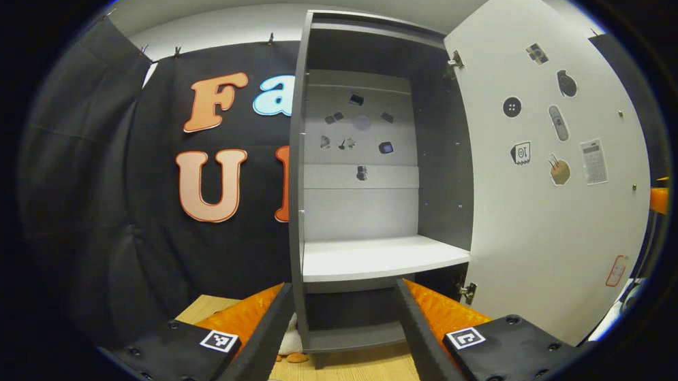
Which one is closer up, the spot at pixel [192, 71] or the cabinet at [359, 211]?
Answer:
The cabinet at [359, 211].
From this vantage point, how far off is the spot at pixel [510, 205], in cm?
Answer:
~27.9 cm.
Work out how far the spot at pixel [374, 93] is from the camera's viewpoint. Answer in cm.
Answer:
~64.5 cm.
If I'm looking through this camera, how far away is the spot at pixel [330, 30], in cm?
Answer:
~36.0 cm.
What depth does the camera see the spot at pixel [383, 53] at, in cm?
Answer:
~47.7 cm.
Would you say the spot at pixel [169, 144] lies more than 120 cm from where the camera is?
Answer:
No.
